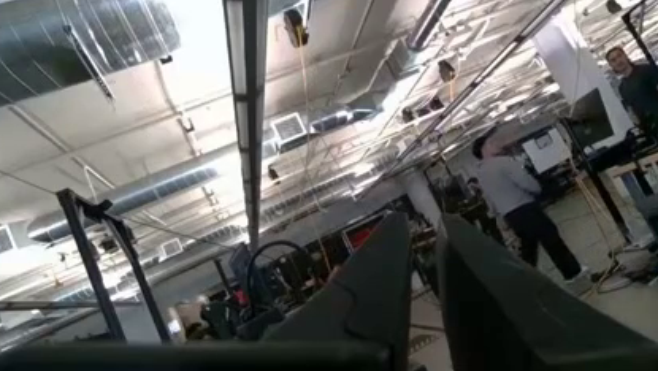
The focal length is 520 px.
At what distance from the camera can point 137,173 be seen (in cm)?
434.6

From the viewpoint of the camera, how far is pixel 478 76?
447.6cm

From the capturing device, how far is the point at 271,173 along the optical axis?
4.78 meters

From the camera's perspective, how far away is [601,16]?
388.8 cm

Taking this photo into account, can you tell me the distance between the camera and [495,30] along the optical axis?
14.240 feet

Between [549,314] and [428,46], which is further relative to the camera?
[428,46]

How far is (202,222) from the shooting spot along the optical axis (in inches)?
182.51

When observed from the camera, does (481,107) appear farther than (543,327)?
Yes

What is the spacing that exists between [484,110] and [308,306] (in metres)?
4.94

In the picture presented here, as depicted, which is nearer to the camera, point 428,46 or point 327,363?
point 327,363

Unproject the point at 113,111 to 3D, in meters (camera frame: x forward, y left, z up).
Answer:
(3.402, 1.366, 0.477)

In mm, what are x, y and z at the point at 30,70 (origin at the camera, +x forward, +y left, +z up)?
(1936, 1070, 419)

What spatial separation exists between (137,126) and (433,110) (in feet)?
8.21

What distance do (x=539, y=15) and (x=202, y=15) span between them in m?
3.12

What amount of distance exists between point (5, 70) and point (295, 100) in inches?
100.52

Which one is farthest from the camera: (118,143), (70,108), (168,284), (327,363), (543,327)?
(168,284)

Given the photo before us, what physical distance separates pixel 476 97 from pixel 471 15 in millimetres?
820

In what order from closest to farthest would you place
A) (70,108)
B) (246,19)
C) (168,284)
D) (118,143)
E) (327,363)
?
(327,363), (246,19), (70,108), (118,143), (168,284)

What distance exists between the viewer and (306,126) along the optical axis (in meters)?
4.51

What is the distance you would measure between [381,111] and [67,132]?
8.069 feet

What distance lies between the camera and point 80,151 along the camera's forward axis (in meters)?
3.68

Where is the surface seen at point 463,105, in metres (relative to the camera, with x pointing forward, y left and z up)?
(4.639, -1.256, 0.744)

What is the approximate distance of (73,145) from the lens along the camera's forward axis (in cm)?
358.4
